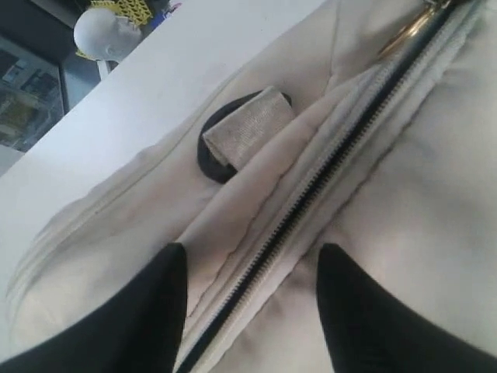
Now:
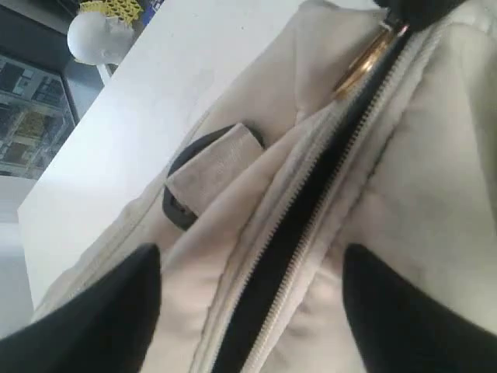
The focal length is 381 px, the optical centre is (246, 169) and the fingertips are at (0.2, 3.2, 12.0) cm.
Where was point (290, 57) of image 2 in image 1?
[332, 23]
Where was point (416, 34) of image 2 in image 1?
[461, 6]
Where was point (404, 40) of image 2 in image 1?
[449, 11]
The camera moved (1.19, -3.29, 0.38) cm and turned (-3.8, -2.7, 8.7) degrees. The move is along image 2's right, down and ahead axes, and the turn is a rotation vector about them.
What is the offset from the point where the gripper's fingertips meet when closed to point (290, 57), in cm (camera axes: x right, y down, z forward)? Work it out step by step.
Match in image 1: (332, 23)
Lens distortion: small
With the camera's turn undone = (332, 23) rotated by (3.8, 2.7, -8.7) degrees = (328, -22)
Disparity in y = -22 − 57 = -79 px
Pixels from centre = -22 − 169 = -191 px
Depth = (focal length × move down − pixels from centre × move ahead) ÷ disparity = (381 × (-3.29) − (-191) × 0.38) ÷ (-79) = (-1253.49 − (-72.58)) ÷ (-79) = -1180.91 ÷ (-79) = 14.9 cm
Right of the camera = (x − centre x) × depth ÷ focal length = (290 − 246) × 14.9 ÷ 381 = 1.7 cm
Down from the camera = (y − centre y) × depth ÷ focal length = (57 − 169) × 14.9 ÷ 381 = -4.4 cm
From the fingertips = (right, down, depth) − fingertips = (1.7, -4.4, 14.9) − (0.2, 3.2, 12.0) = (1.5, -7.6, 2.9) cm
If I closed now, would that point be between the fingertips? no
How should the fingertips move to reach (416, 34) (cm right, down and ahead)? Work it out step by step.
Match in image 1: (461, 6)
Lens distortion: small
With the camera's turn undone = (461, 6) rotated by (3.8, 2.7, -8.7) degrees = (462, -64)
Disparity in y = -64 − 34 = -98 px
Pixels from centre = -64 − 169 = -233 px
Depth = (focal length × move down − pixels from centre × move ahead) ÷ disparity = (381 × (-3.29) − (-233) × 0.38) ÷ (-98) = (-1253.49 − (-88.54)) ÷ (-98) = -1164.95 ÷ (-98) = 11.9 cm
Right of the camera = (x − centre x) × depth ÷ focal length = (416 − 246) × 11.9 ÷ 381 = 5.3 cm
Down from the camera = (y − centre y) × depth ÷ focal length = (34 − 169) × 11.9 ÷ 381 = -4.2 cm
From the fingertips = (right, down, depth) − fingertips = (5.3, -4.2, 11.9) − (0.2, 3.2, 12.0) = (5.1, -7.4, -0.1) cm
If I closed now, would that point be between the fingertips? no
